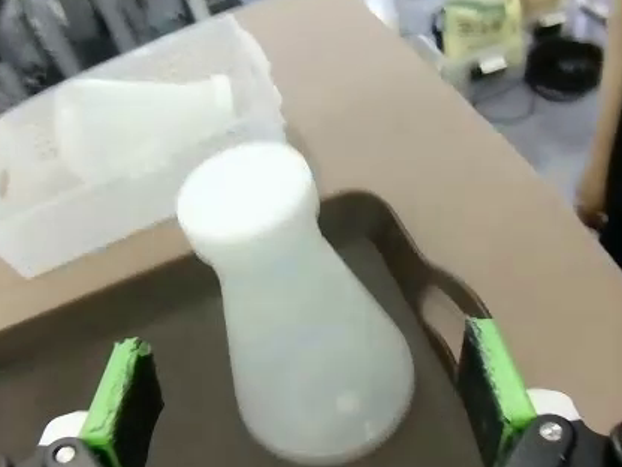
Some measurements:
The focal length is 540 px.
Question: how far apart the spot at [550, 57] and the spot at [248, 261]
(Unit: mm)
Answer: 1970 millimeters

Question: Is the spot at [23, 83] more distant from the camera than 900 millimeters? (Y/N)
Answer: Y

Question: which of the spot at [550, 57] and the spot at [103, 258] does the camera see from farther away
Answer: the spot at [550, 57]

Question: How far do you reckon the spot at [103, 258] is from the spot at [190, 383], in mm?
Answer: 165 millimeters

